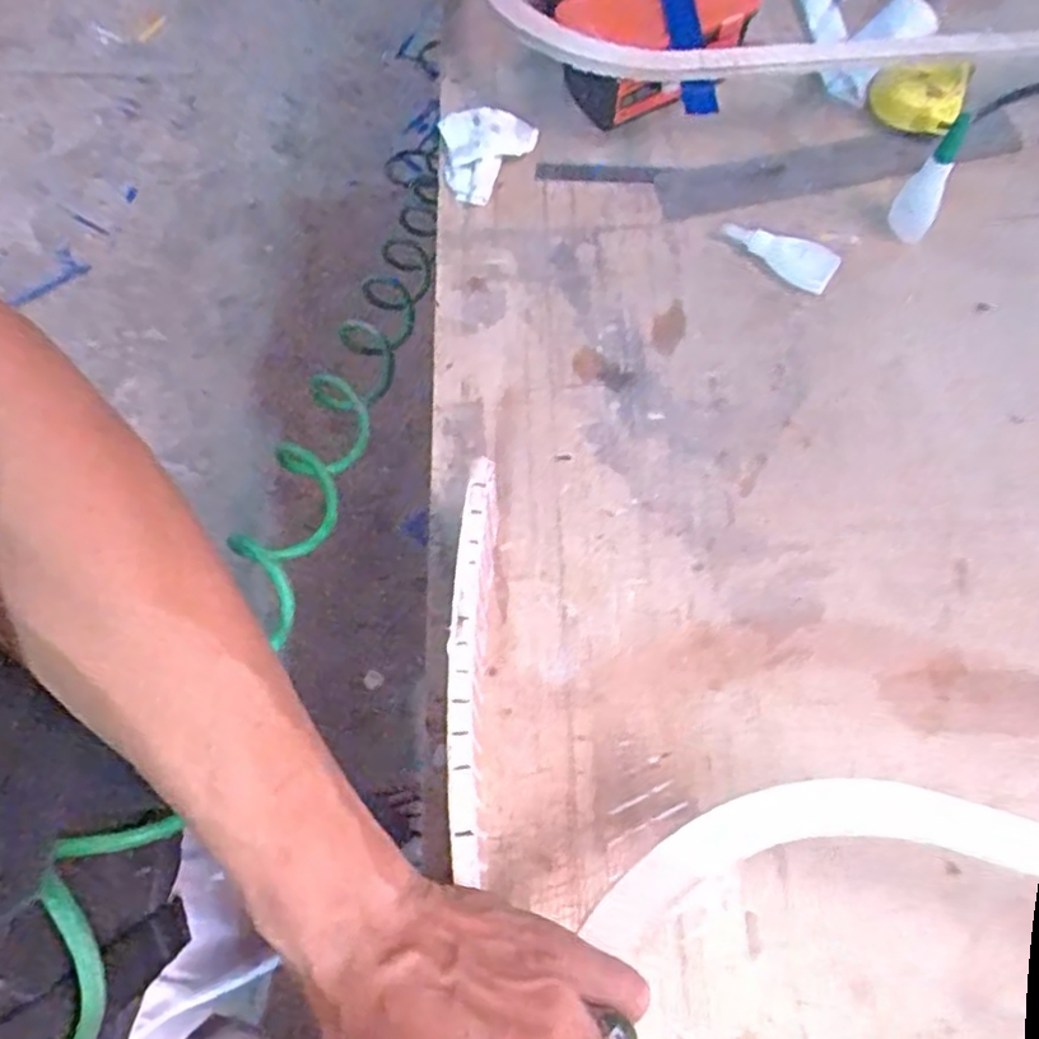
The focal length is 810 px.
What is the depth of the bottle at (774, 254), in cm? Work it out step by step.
Endpoints: (720, 231), (833, 276)
True span ≈ 8.8 cm
Span in pixels = √((833 − 720)² + (276 − 231)²) = 122 px
Depth = focal length × true span / span in pixels = 810 × 8.8 / 122 = 58.4 cm
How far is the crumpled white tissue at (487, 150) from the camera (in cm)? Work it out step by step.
Endpoints: (438, 130), (538, 131)
True span ≈ 7.8 cm
Span in pixels = √((538 − 438)² + (131 − 130)²) = 100 px
Depth = focal length × true span / span in pixels = 810 × 7.8 / 100 = 63.2 cm
